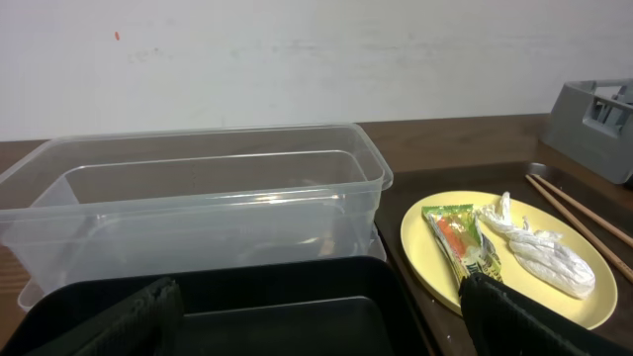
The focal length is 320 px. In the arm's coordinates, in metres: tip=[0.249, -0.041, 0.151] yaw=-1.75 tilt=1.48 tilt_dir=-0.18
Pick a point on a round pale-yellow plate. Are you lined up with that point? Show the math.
Round pale-yellow plate: at (587, 311)
Going straight down, the gripper lands: below the picture
Offset right in the picture ≈ 0.228 m
Offset up in the picture ≈ 0.104 m
Picture right, in the arm's axes = (cos(yaw), sin(yaw)) = (cos(-1.75), sin(-1.75)) = (-0.178, -0.984)
Picture up, in the arm's axes = (-sin(yaw), cos(yaw)) = (0.984, -0.178)
Move = offset right × picture right + offset up × picture up = 0.228 × (-0.178, -0.984) + 0.104 × (0.984, -0.178) = (0.062, -0.243) m
Target = tip + move = (0.249, -0.041) + (0.062, -0.243) = (0.311, -0.284) m
Length of the move = √(0.062² + (-0.243)²) = 0.251 m
Lined up (within 0.02 m)? 0.251 ≥ 0.02, so no
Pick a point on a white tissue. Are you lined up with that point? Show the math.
White tissue: at (550, 261)
Going straight down, the gripper lands: below the picture
Offset right in the picture ≈ 0.214 m
Offset up in the picture ≈ 0.144 m
Picture right, in the arm's axes = (cos(yaw), sin(yaw)) = (cos(-1.75), sin(-1.75)) = (-0.178, -0.984)
Picture up, in the arm's axes = (-sin(yaw), cos(yaw)) = (0.984, -0.178)
Move = offset right × picture right + offset up × picture up = 0.214 × (-0.178, -0.984) + 0.144 × (0.984, -0.178) = (0.104, -0.236) m
Target = tip + move = (0.249, -0.041) + (0.104, -0.236) = (0.353, -0.277) m
Length of the move = √(0.104² + (-0.236)²) = 0.258 m
Lined up (within 0.02 m)? 0.258 ≥ 0.02, so no
